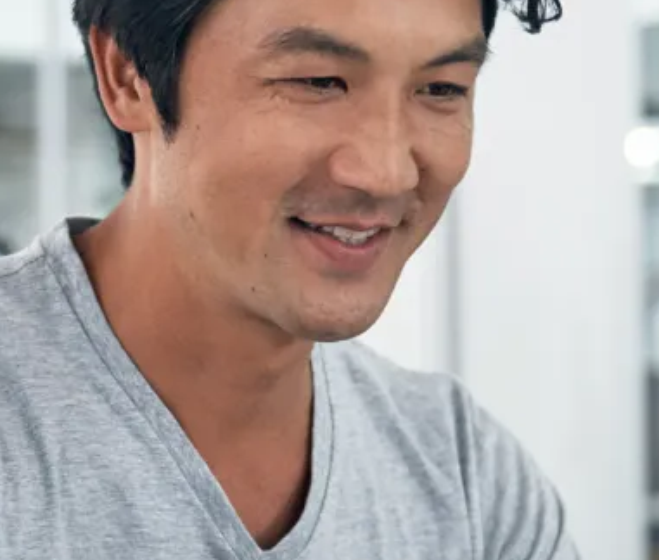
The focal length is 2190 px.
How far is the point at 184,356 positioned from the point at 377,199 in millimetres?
183

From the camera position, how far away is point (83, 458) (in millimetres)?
1279

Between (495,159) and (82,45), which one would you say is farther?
(495,159)

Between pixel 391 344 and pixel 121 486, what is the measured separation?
3.45 feet

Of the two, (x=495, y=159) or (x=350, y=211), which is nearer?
(x=350, y=211)

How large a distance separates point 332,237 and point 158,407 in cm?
16

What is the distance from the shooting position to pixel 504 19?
2.29 meters

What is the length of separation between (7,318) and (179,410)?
116 millimetres

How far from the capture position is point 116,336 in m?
1.34

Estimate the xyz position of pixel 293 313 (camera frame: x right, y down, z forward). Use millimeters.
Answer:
(-21, 19, 1242)

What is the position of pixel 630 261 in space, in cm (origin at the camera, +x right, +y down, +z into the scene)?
(34, -2, 246)

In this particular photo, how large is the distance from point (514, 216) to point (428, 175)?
111 cm

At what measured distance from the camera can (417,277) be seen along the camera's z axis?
2.30m

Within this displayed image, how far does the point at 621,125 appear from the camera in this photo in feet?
8.00

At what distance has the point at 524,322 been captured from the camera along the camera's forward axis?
237 cm

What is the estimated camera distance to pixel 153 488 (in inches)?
50.7

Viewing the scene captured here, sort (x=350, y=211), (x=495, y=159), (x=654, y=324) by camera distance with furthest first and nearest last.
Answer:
(x=654, y=324)
(x=495, y=159)
(x=350, y=211)

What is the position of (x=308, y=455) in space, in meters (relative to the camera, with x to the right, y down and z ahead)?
(-0.01, 0.11, 1.37)

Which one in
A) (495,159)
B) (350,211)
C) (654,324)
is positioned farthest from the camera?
(654,324)

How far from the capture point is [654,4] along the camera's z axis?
9.87 metres

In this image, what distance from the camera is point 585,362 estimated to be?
241cm

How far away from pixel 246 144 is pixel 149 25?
103mm
